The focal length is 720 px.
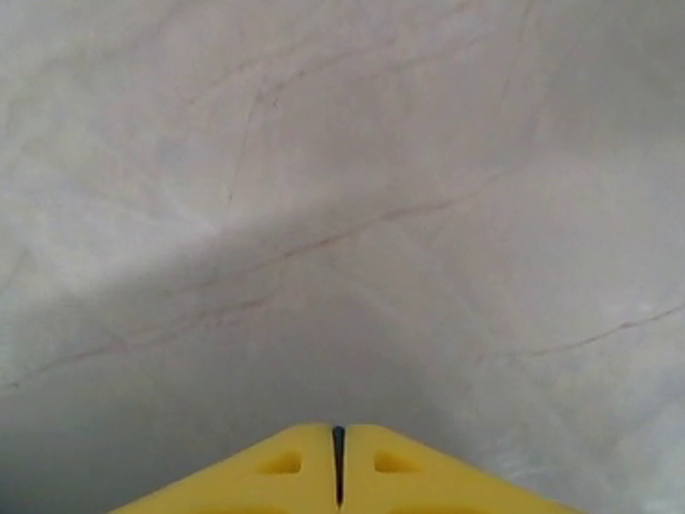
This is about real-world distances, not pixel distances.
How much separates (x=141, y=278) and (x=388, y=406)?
5.4 cm

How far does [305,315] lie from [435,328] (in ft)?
0.083

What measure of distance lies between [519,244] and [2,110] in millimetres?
101

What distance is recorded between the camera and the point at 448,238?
13.8cm

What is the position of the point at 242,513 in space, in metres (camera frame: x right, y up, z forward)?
(-0.010, -0.025, 0.073)

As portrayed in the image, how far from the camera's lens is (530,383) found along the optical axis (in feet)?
0.473

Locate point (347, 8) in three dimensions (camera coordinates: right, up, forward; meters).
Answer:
(0.001, 0.046, 0.129)

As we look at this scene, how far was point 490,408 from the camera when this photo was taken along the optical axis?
0.476ft

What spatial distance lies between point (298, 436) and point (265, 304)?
55 millimetres

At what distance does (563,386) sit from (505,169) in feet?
0.147

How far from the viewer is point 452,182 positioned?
0.136 m

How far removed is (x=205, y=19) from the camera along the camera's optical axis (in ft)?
0.422

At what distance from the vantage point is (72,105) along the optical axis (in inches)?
5.18

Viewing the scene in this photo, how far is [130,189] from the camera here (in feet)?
0.443

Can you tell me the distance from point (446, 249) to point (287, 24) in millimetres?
52

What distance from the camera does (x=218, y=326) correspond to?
0.461ft

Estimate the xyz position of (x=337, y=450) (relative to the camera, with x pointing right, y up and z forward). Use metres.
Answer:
(-0.001, -0.022, 0.085)

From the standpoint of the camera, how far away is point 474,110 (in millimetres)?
133
